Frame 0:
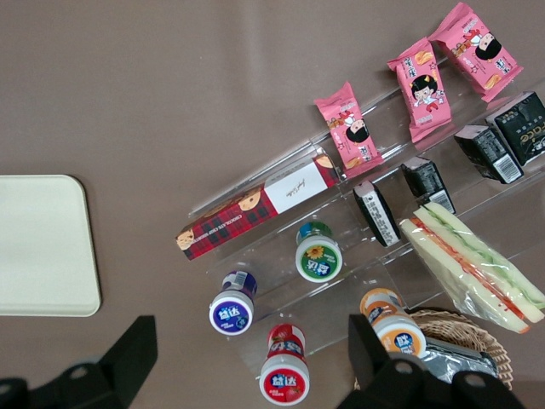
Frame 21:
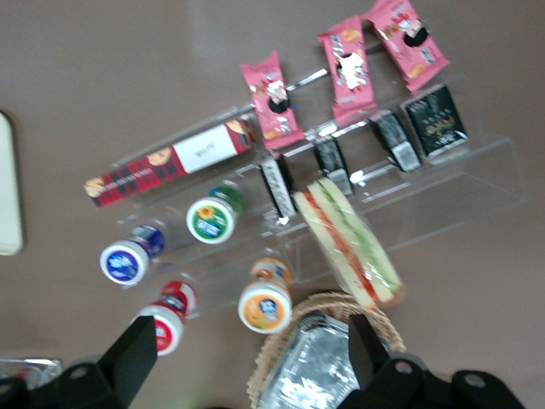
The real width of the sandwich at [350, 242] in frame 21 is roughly 5.4 cm.
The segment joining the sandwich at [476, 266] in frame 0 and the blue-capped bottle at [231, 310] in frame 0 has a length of 27.9 cm.
